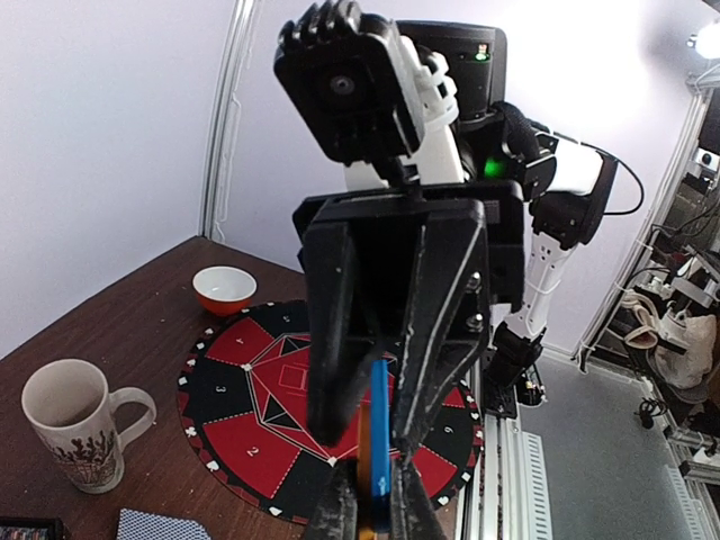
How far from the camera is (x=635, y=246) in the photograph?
2.308 ft

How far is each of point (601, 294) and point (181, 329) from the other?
88.6 centimetres

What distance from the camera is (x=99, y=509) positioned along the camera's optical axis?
0.29 meters

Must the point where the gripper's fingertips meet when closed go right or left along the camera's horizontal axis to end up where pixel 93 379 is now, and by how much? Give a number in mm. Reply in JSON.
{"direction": "left", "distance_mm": 282}

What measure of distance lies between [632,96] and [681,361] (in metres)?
1.06

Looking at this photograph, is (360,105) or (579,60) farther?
(579,60)

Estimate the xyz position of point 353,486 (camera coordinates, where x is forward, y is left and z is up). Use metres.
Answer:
(0.077, 0.004, -0.046)

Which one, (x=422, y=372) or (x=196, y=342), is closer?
(x=422, y=372)

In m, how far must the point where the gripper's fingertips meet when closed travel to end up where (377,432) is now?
0.02

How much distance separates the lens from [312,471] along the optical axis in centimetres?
43.1

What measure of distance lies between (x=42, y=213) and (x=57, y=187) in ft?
0.16

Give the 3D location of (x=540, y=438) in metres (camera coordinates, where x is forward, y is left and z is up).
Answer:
(0.573, -0.294, -0.272)

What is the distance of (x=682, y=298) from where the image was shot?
3.513 ft

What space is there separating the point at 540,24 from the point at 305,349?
771 millimetres

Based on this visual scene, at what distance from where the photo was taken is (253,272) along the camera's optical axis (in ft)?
2.68

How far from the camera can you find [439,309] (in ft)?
0.38

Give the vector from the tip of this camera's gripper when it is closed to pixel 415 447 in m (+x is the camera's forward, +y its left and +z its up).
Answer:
(0.015, -0.013, 0.001)

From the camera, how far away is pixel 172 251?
2.620 ft

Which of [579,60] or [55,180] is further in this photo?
[579,60]

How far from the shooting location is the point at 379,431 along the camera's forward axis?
0.263 feet

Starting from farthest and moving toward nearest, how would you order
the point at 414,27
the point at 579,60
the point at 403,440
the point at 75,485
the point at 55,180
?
the point at 579,60 > the point at 55,180 > the point at 75,485 > the point at 414,27 > the point at 403,440

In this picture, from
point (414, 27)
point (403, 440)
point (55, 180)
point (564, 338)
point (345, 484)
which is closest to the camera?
point (345, 484)

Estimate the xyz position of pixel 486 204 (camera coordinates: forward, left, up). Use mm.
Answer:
(150, -48, 32)

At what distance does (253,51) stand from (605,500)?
44.93 inches

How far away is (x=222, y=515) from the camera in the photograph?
344 millimetres

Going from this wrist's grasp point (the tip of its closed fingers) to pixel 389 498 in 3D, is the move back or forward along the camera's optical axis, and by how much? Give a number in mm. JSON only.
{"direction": "back", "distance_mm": 21}

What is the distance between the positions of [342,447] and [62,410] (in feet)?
1.16
